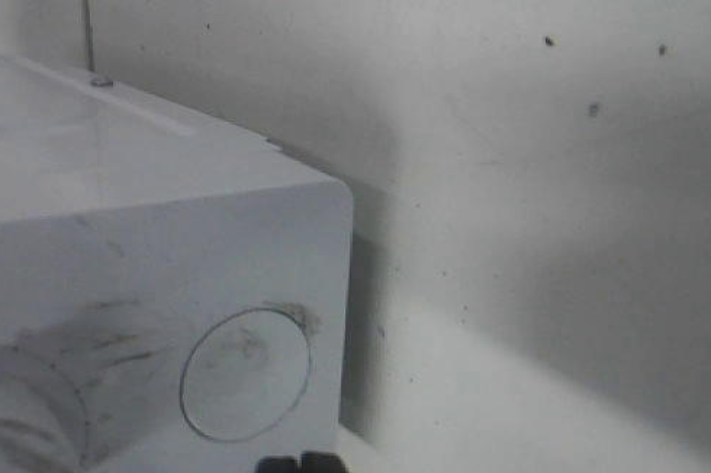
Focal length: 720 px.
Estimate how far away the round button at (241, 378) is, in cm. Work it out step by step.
Actual size ≈ 3.5 cm
Edge pixels: (193, 427), (297, 323)
Size in the image = √((297 - 193)² + (427 - 323)²) = 147 px
Distance = focal length × actual size / size in the image = 720 × 3.5 / 147 = 17.1 cm
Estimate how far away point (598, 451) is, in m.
0.146
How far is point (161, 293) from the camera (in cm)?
15.2
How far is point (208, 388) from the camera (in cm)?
16.7
